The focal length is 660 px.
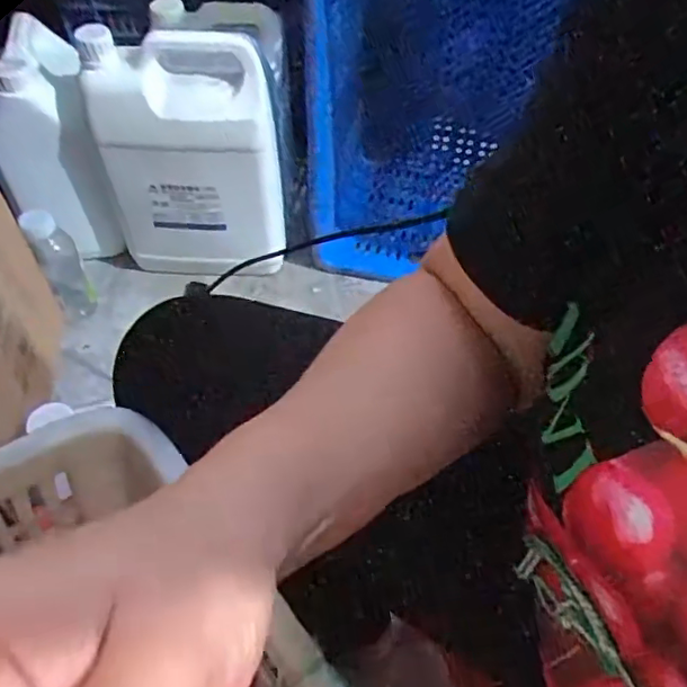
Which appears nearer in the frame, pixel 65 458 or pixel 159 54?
pixel 65 458

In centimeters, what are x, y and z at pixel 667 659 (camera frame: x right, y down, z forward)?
(8.7, 8.5, 17.7)

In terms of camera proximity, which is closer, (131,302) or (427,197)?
(131,302)

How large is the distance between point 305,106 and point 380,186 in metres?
0.235

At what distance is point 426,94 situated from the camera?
1.084 m

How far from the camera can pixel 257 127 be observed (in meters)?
0.845

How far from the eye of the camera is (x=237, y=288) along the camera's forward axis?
3.458 feet

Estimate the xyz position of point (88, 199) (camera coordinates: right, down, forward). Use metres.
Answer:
(-0.370, -0.208, 0.957)

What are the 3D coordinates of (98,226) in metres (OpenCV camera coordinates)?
(-0.375, -0.179, 1.010)

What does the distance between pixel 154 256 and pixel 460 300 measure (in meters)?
0.807

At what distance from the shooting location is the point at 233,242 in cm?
98.9

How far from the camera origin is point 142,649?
11.4cm

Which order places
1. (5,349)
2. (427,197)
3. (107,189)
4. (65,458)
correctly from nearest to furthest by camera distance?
(65,458) < (5,349) < (107,189) < (427,197)

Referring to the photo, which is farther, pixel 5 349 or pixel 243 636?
pixel 5 349

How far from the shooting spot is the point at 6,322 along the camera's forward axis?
2.054ft

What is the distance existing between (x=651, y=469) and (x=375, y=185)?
42.94 inches

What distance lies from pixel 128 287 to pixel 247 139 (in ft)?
1.176

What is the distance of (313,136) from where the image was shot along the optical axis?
112.6 cm

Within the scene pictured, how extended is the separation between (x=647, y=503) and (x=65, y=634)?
144mm

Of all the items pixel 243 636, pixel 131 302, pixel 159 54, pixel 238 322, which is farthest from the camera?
pixel 131 302

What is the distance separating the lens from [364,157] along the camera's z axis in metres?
1.188

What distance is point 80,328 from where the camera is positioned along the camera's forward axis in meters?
1.006

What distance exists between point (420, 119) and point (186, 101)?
1.433ft
